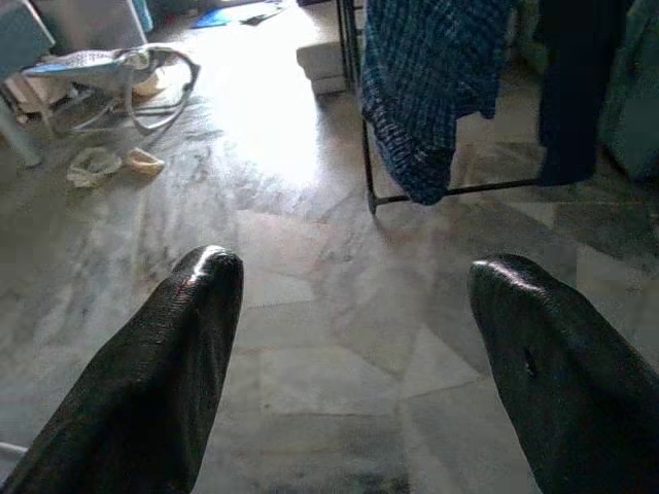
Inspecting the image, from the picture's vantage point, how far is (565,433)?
63mm

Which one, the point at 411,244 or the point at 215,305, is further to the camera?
the point at 411,244

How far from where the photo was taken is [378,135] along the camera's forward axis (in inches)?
18.23

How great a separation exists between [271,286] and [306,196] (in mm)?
299

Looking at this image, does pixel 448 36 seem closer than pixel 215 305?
No

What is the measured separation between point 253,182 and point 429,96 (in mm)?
765

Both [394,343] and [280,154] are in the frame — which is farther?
[280,154]

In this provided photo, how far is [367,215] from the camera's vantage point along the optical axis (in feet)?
3.333

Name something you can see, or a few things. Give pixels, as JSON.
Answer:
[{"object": "clothes rack", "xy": [453, 191]}]

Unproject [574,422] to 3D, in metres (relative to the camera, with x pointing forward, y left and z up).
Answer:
(0.061, -0.036, -0.026)

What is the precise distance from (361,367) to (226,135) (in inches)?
36.84

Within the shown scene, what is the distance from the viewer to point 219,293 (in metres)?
0.083

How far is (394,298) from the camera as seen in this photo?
2.774 feet

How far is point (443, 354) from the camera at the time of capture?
0.756 m

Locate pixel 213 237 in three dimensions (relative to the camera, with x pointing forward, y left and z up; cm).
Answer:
(102.9, 29.0, 2.1)

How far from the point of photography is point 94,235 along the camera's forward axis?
109.0 cm

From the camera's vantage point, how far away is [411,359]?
0.756 m

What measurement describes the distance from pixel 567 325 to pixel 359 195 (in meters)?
1.018
